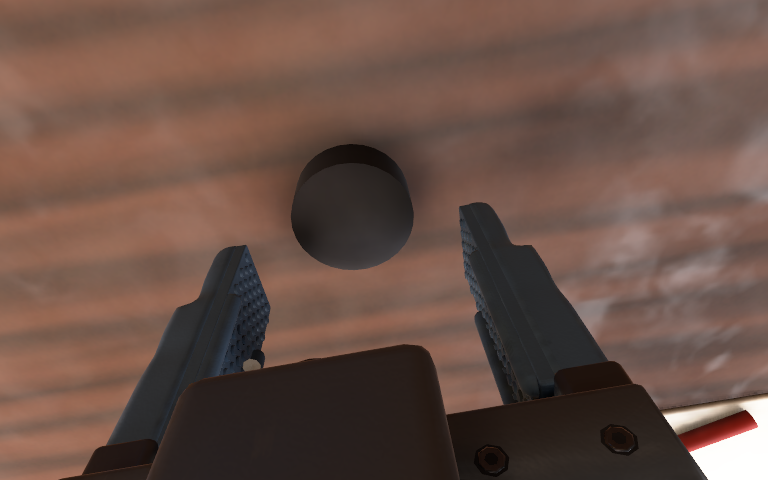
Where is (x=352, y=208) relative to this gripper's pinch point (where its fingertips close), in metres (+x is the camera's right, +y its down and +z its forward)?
(-0.002, -0.017, -0.005)

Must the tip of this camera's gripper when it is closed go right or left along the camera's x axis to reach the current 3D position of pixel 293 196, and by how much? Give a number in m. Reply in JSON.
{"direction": "left", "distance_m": 0.027}

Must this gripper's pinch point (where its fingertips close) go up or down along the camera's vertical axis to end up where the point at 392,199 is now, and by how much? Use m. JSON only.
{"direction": "up", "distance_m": 0.020}

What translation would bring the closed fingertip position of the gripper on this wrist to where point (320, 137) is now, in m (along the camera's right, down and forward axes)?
(-0.015, -0.044, 0.008)

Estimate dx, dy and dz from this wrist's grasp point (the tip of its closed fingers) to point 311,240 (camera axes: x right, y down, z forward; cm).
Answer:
(-1.7, -0.6, 0.4)

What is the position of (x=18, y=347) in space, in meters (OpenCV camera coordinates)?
(-0.167, 0.049, 0.209)

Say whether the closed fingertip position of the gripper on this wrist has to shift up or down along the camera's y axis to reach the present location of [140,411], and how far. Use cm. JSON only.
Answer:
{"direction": "down", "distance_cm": 2.9}

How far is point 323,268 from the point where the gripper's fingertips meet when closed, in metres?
0.043

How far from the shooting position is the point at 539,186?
18.2 cm

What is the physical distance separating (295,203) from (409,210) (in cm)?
4.0

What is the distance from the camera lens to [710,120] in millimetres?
172

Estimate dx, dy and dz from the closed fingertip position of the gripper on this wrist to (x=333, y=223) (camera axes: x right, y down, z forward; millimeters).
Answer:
(-9, -12, -2)

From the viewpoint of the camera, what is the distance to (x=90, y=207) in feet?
0.574

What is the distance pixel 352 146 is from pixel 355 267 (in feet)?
0.147

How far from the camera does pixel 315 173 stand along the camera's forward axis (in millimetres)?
154

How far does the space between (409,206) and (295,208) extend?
40mm

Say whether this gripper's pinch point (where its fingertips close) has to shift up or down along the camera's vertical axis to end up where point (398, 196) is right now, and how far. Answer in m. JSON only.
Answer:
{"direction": "up", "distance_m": 0.022}

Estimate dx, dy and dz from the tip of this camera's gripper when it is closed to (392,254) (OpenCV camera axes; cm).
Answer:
(1.1, -0.1, 1.4)

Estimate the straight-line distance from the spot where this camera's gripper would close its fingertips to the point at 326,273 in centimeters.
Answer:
4.4

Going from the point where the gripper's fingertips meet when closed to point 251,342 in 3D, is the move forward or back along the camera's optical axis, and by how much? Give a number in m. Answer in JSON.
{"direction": "back", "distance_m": 0.018}
